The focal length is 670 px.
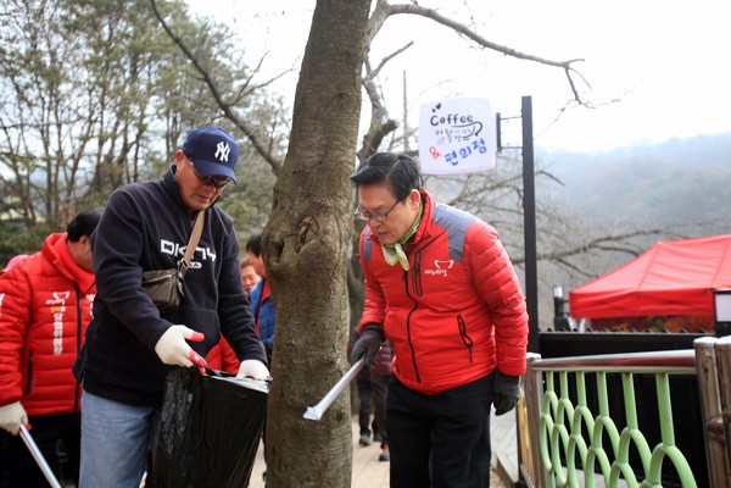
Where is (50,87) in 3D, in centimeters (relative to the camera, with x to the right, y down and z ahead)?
(-676, -336, 1445)

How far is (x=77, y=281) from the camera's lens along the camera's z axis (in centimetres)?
359

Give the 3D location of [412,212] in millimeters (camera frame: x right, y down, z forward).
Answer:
(198, -131, 2844)

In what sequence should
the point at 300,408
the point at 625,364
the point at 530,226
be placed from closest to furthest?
the point at 625,364 < the point at 300,408 < the point at 530,226

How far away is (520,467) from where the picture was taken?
4.95 meters

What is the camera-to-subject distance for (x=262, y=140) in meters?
11.8

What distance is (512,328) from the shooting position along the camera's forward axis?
275 cm

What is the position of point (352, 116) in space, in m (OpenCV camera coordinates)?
(-0.07, -0.69, 3.64)

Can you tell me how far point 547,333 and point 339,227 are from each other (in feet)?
11.2

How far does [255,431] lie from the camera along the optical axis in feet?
8.34

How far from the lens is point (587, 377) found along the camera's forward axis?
514 centimetres

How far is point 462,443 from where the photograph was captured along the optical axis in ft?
9.04

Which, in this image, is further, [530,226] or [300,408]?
[530,226]

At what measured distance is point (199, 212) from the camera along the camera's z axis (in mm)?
2807

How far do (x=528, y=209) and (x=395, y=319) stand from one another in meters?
3.27

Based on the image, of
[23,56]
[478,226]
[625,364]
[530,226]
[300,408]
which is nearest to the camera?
[625,364]

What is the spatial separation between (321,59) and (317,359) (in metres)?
1.59

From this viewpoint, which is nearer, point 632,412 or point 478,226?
point 632,412

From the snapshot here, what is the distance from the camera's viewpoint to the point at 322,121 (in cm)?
356

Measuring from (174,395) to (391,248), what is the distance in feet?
3.41

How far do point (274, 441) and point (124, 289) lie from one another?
4.52 ft

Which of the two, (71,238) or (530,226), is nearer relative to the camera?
(71,238)

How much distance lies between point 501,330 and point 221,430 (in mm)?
1175
